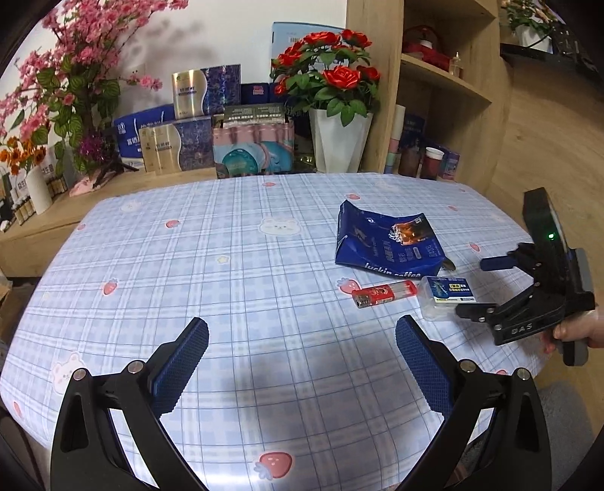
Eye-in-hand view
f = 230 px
<question>Where along the depth axis is the surface at <247, 127>, counting from the camera?</question>
<answer>About 474 millimeters</answer>
<question>In terms of distance to the camera, which is greater: the surface at <298, 76> or the surface at <200, 106>?</question>
<answer>The surface at <200, 106></answer>
<question>What distance separates the surface at <224, 186> from the camera?</question>
<answer>About 484 millimeters</answer>
<question>What's the depth to the surface at <306, 237>?</question>
<answer>About 348 millimeters</answer>
